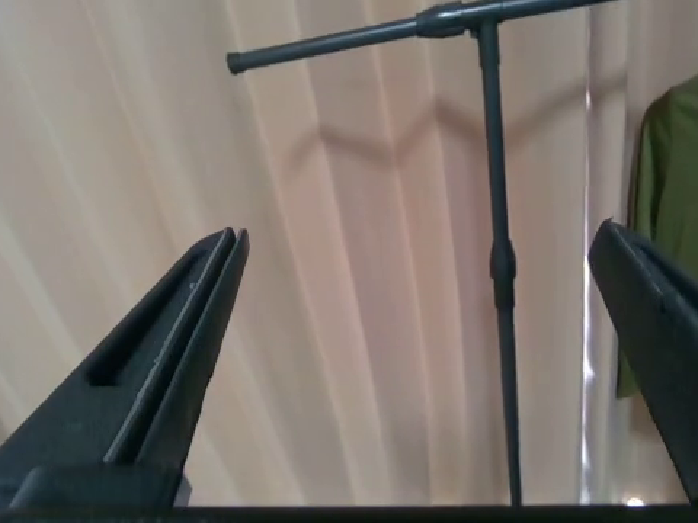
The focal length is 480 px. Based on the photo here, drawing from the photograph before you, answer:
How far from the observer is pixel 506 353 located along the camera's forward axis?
0.513 meters

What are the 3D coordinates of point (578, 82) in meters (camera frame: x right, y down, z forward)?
(0.291, -0.229, 0.577)

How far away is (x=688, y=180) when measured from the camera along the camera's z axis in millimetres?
514

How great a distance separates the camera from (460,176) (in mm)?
667

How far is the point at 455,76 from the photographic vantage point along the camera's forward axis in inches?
23.95

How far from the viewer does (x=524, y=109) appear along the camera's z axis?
614 millimetres

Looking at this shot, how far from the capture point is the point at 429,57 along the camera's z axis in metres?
0.601

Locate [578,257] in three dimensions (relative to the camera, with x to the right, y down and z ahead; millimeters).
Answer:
(341, -5, 678)

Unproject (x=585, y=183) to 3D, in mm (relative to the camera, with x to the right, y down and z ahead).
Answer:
(328, -108, 630)

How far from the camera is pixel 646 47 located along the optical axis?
561 mm

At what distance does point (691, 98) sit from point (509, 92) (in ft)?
0.684

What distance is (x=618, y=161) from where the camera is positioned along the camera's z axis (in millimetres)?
622

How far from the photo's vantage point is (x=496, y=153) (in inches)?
16.80
